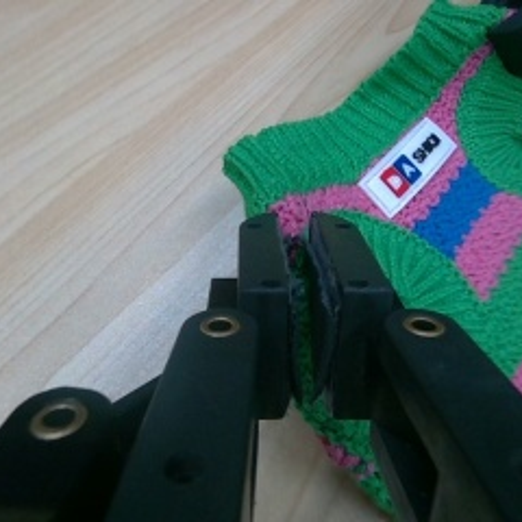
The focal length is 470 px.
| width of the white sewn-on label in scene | 15 mm |
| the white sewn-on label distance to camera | 142 mm |
